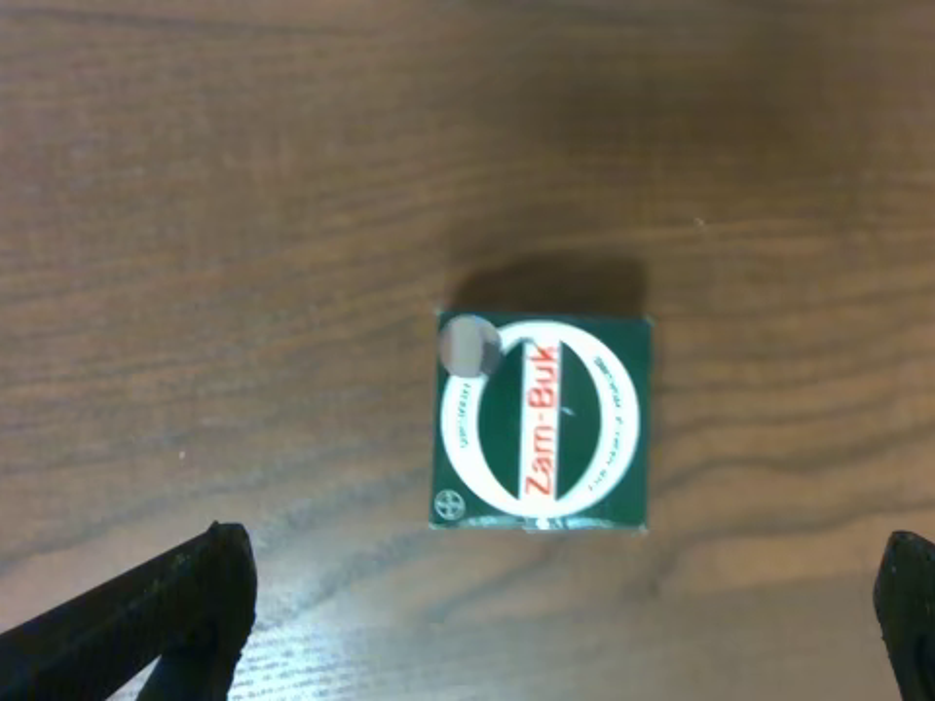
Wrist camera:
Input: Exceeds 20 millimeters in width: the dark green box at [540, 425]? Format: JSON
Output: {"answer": true}
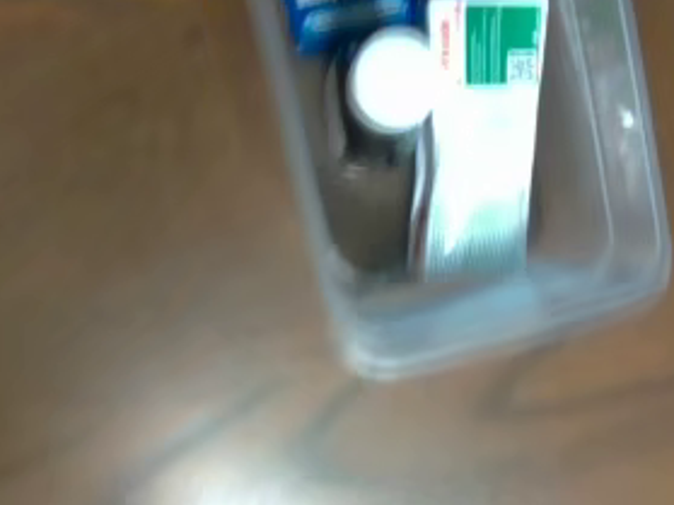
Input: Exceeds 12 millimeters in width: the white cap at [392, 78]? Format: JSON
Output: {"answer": true}
